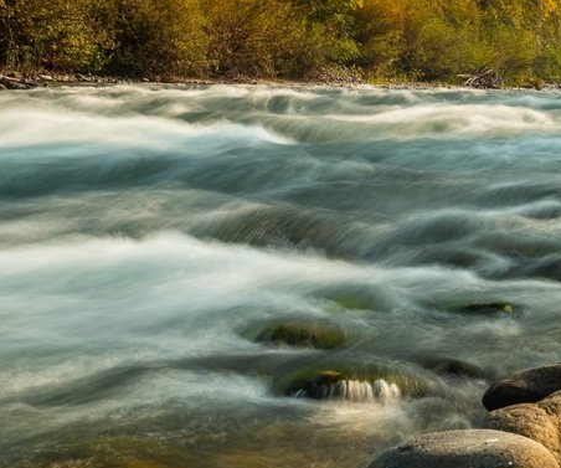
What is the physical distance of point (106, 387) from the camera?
5139 millimetres

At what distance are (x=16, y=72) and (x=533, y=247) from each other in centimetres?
1790

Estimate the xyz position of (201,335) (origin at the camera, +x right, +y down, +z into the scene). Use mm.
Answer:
(-520, 667, 6115)

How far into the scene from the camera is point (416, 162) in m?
13.7

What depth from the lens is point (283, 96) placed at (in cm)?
2158

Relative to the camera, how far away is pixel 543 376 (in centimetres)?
469

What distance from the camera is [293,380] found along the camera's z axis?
5013mm

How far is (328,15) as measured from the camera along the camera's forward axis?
34.1 m

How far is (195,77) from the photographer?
2721cm

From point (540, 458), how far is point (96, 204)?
7.63 m

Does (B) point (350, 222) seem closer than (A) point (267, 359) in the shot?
No

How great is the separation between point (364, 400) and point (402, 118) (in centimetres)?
1433

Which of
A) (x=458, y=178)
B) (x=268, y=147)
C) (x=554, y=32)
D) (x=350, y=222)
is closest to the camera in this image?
(x=350, y=222)

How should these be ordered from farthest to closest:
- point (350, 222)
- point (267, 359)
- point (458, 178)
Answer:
point (458, 178), point (350, 222), point (267, 359)

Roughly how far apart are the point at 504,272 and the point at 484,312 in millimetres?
1223

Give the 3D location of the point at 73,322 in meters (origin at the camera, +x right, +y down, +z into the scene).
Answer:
(-1.43, 0.60, 6.42)

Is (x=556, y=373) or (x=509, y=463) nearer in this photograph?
(x=509, y=463)

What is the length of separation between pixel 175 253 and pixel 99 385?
314cm

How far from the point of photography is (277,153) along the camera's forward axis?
13769 mm

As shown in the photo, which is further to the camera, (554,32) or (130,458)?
(554,32)

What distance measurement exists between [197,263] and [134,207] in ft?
8.03

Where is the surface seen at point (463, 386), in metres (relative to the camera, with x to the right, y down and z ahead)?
(1.02, 0.84, 5.12)

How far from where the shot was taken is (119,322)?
6450 millimetres
